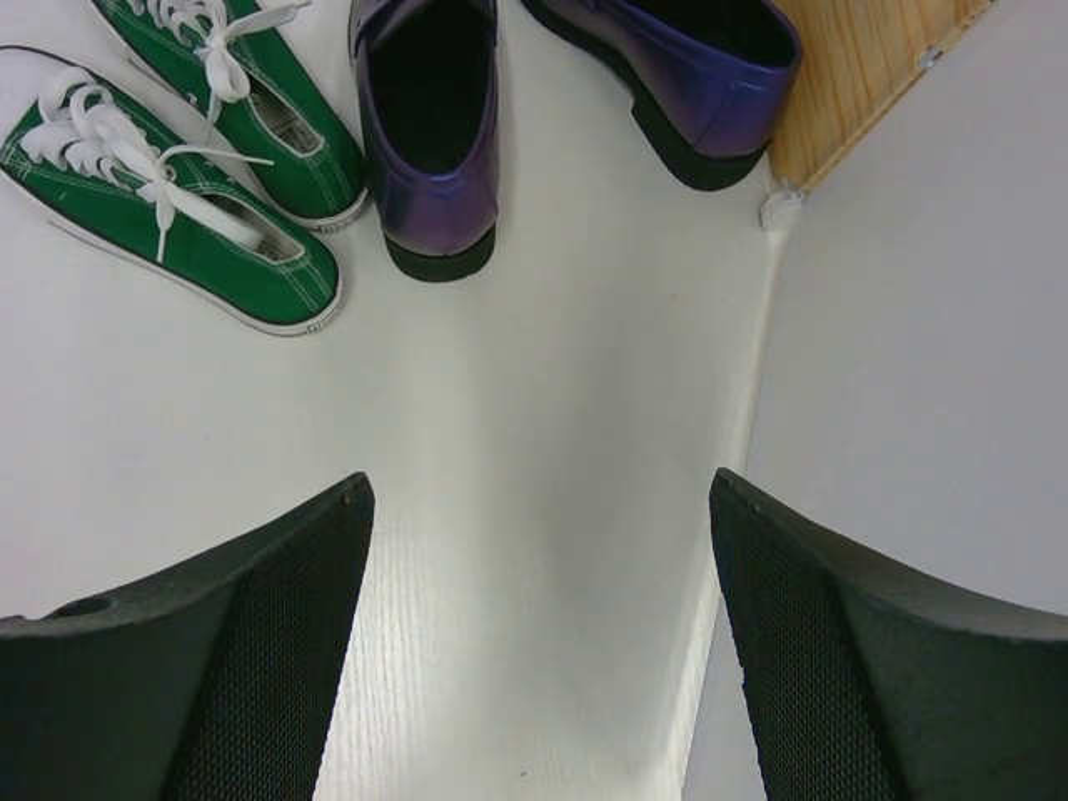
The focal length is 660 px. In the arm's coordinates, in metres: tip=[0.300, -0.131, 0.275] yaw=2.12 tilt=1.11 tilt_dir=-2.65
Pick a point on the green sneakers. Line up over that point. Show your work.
Green sneakers: at (184, 201)
Going straight down, the gripper lands at: (494, 531)
Gap right in the image ≈ -0.173 m
Gap up in the image ≈ 0.171 m
Image right, in the arm's axes = (cos(yaw), sin(yaw)) = (cos(2.12), sin(2.12)) = (-0.522, 0.853)
Image up, in the arm's axes = (-sin(yaw), cos(yaw)) = (-0.853, -0.522)
Move = gap right · image right + gap up · image up = -0.173 · (-0.522, 0.853) + 0.171 · (-0.853, -0.522) = (-0.056, -0.237) m
New position = tip + move = (0.300, -0.131) + (-0.056, -0.237) = (0.244, -0.368) m
Distance to move = √((-0.056)² + (-0.237)²) = 0.244 m
Lined up before the move (within 0.02 m)? 0.244 ≥ 0.02, so no
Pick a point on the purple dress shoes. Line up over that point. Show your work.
Purple dress shoes: at (431, 134)
Going straight down, the gripper lands at: (494, 531)
Gap right in the image ≈ -0.042 m
Gap up in the image ≈ 0.217 m
Image right, in the arm's axes = (cos(yaw), sin(yaw)) = (cos(2.12), sin(2.12)) = (-0.522, 0.853)
Image up, in the arm's axes = (-sin(yaw), cos(yaw)) = (-0.853, -0.522)
Move = gap right · image right + gap up · image up = -0.042 · (-0.522, 0.853) + 0.217 · (-0.853, -0.522) = (-0.163, -0.149) m
New position = tip + move = (0.300, -0.131) + (-0.163, -0.149) = (0.137, -0.280) m
Distance to move = √((-0.163)² + (-0.149)²) = 0.221 m
Lined up before the move (within 0.02 m)? 0.221 ≥ 0.02, so no
